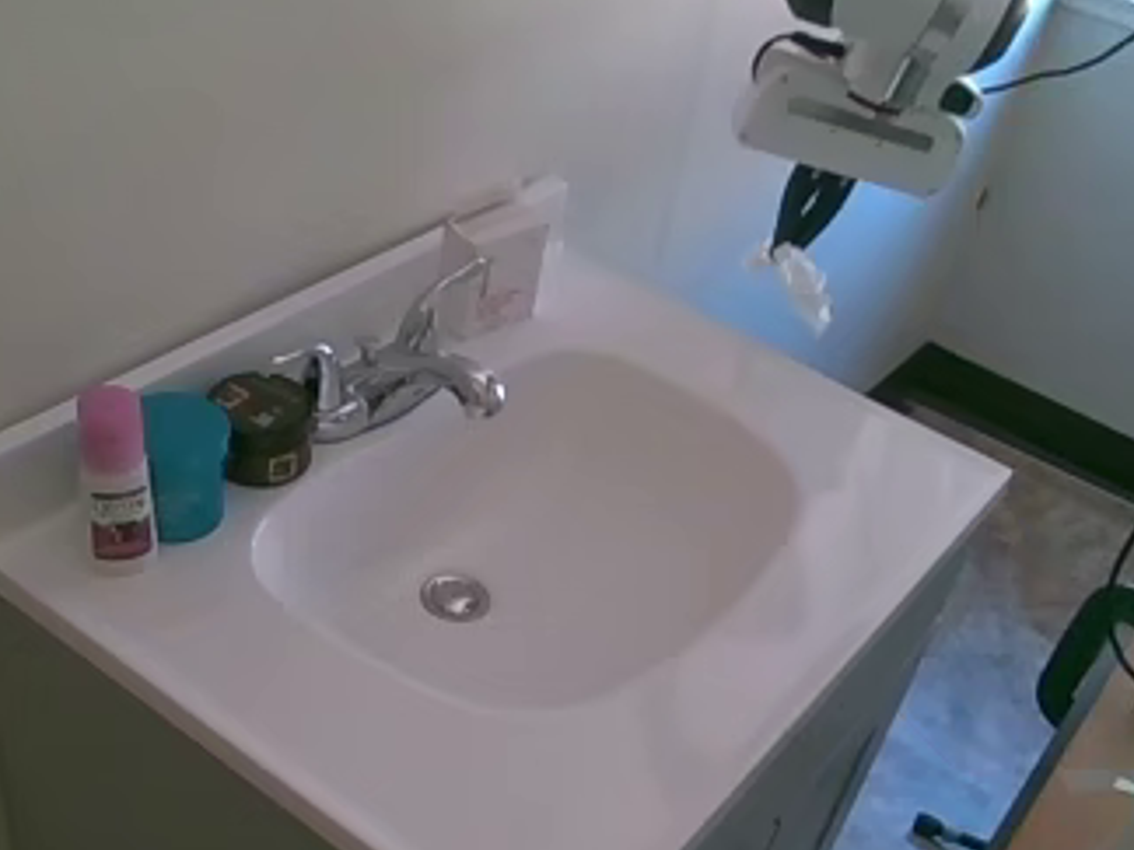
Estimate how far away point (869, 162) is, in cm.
116.5
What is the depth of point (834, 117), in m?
1.136
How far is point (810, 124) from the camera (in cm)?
113.5
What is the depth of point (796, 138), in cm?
114.3
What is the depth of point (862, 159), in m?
1.162
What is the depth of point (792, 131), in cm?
113.8
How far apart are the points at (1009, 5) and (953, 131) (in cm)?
18.4
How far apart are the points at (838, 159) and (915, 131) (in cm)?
6.6
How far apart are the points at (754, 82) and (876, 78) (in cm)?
9.6
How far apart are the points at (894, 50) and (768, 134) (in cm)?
15.5
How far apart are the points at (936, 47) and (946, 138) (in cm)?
18.0
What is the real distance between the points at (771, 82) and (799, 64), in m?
0.028
